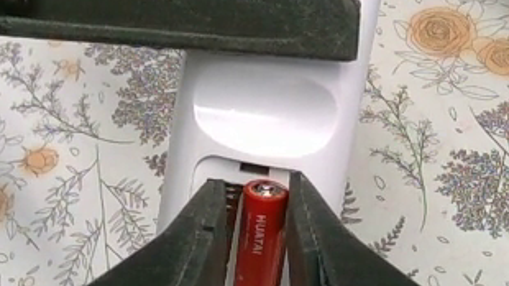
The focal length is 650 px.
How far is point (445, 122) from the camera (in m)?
0.352
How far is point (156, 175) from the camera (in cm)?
35.7
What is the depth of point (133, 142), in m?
0.372
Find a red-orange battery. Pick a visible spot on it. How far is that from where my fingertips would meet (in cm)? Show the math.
Where the fingertips would meet: pixel (257, 197), depth ≈ 14.9 cm
Red-orange battery: pixel (265, 204), depth ≈ 14.5 cm
Forward = object depth − fingertip depth = 14.5 − 14.9 = -0.4 cm
Right of the fingertips ≈ 0.2 cm
Down from the fingertips ≈ 0.1 cm
Distance = √(forward² + right² + down²) = √((-0.4)² + 0.2² + 0.1²) = 0.5 cm
